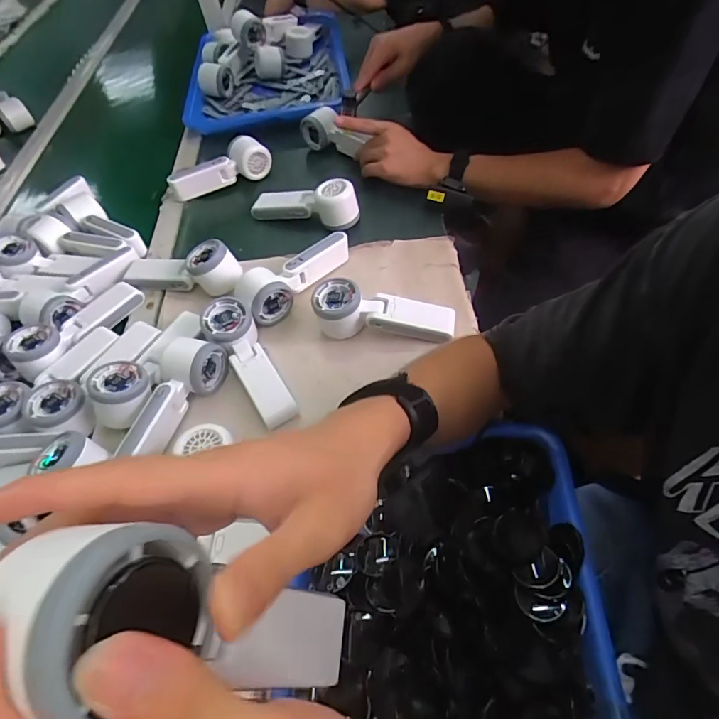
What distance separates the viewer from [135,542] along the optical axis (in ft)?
0.46

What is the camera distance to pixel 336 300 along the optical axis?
1.736 ft

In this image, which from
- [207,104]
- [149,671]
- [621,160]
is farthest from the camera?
[207,104]

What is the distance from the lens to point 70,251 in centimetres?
66.4

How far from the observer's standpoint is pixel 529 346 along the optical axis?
0.37m

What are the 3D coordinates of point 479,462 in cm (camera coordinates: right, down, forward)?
(11.2, 9.7, 42.2)

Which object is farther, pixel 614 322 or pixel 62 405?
pixel 62 405

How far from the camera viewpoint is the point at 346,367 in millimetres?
527

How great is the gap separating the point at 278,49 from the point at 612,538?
40.94 inches

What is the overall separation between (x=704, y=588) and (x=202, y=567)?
364 mm

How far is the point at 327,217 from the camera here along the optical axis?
0.65 metres

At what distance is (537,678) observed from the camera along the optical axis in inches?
12.74

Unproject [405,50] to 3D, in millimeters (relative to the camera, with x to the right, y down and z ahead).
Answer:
(81, -548, 800)

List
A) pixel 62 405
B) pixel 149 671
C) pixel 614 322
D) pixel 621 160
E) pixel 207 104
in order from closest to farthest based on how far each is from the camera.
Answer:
pixel 149 671
pixel 614 322
pixel 62 405
pixel 621 160
pixel 207 104

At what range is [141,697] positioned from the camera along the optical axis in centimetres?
12.0

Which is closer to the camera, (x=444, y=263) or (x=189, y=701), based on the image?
(x=189, y=701)

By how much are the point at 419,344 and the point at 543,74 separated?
996 mm

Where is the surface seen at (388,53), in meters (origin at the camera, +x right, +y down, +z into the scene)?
(0.050, -0.531, 0.783)

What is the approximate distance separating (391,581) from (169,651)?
0.28 meters

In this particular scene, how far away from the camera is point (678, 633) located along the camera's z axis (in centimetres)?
36.3

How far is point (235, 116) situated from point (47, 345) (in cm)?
57.2

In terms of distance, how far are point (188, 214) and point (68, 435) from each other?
1.375 ft

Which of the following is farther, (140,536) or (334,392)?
(334,392)
